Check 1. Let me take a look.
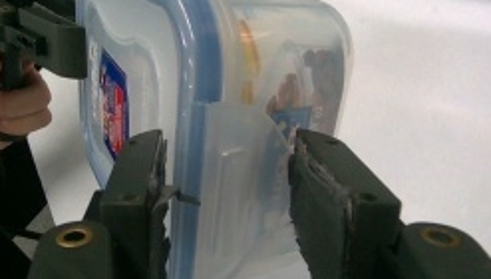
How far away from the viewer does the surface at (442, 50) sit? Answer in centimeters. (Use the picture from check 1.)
19.9 cm.
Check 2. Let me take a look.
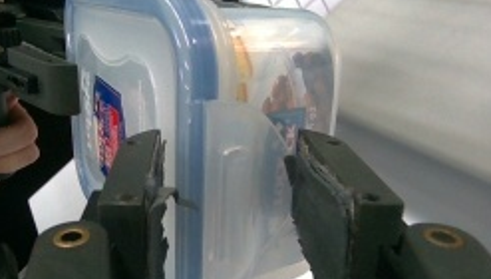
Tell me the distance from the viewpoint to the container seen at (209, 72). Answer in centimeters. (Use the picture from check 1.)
8.8 cm.
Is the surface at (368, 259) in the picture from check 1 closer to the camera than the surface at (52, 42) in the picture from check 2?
Yes.
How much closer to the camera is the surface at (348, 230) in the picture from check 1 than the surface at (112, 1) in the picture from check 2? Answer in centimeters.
5.7 cm.
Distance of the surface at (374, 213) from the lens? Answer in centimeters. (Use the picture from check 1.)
7.6 cm.
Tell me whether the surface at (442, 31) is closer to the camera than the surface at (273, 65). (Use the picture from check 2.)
No.
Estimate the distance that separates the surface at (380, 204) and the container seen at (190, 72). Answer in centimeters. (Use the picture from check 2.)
4.5 cm.
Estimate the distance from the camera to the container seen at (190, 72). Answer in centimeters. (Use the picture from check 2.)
9.1 cm.
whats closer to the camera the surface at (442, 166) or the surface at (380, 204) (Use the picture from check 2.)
The surface at (380, 204).
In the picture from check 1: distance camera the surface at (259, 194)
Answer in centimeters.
10.9 cm.
